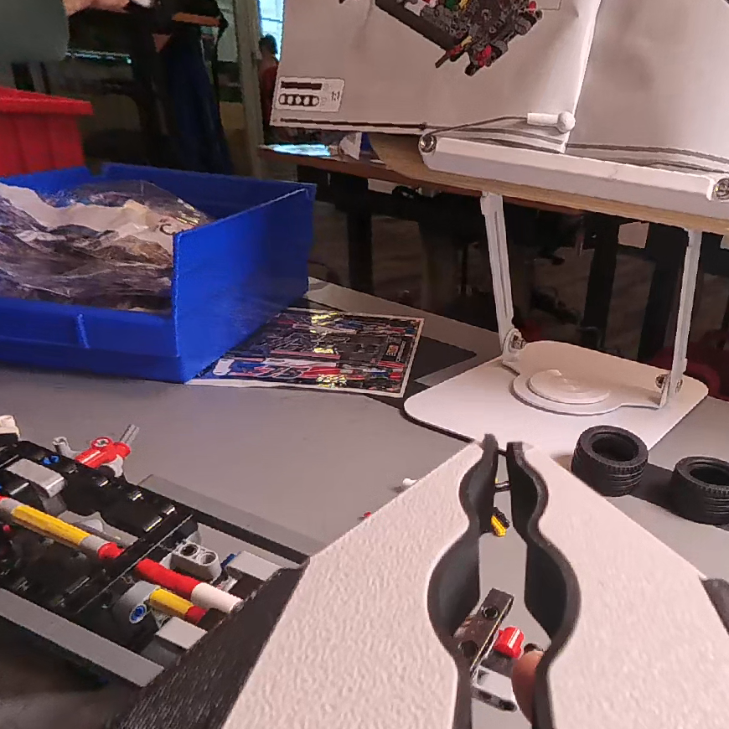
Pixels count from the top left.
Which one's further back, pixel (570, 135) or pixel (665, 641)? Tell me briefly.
The farther one is pixel (570, 135).

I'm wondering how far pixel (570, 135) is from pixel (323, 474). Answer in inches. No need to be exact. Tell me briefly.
The distance is about 10 inches.

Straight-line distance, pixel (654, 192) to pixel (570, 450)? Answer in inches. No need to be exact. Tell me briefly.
Around 6 inches, point to point.

